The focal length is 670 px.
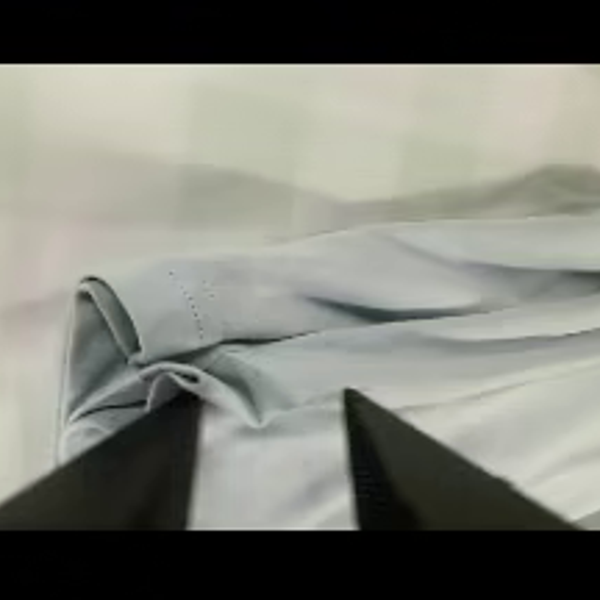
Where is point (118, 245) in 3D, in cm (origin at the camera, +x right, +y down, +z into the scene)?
(-4.8, -1.4, 17.3)

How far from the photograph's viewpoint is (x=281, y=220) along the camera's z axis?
203mm

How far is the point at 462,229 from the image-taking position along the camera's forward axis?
23.7 cm

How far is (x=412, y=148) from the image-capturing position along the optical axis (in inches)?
8.90

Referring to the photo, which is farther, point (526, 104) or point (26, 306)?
point (526, 104)

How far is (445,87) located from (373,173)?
0.041m

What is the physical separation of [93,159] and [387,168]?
0.099m

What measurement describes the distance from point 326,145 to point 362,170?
0.057ft

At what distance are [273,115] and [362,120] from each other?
0.034 m

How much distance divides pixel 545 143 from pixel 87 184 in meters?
0.186

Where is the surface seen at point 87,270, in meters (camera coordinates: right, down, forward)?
(-0.055, -0.008, 0.170)

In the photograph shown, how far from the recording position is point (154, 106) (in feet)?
0.555

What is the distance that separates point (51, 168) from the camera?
0.519ft

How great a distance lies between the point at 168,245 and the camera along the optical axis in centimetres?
18.2

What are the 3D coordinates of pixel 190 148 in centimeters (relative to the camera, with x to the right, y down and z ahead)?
(-2.9, -4.1, 17.8)

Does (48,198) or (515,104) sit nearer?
(48,198)

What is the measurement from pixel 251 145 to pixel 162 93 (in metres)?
0.030

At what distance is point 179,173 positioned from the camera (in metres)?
0.178

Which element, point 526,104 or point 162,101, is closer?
point 162,101

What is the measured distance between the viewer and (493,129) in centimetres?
24.7

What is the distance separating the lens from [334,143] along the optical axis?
0.677ft
